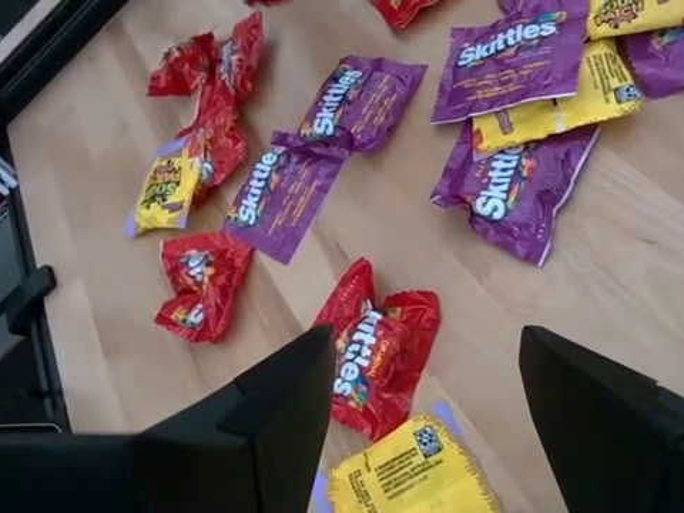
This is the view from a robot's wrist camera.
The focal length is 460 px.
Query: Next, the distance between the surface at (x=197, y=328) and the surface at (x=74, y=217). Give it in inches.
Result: 8.4 inches
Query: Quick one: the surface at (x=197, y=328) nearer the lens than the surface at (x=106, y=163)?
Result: yes
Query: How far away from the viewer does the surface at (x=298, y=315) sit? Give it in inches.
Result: 11.0 inches
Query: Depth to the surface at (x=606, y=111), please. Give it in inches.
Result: 8.3 inches
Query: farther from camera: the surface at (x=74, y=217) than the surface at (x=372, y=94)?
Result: yes
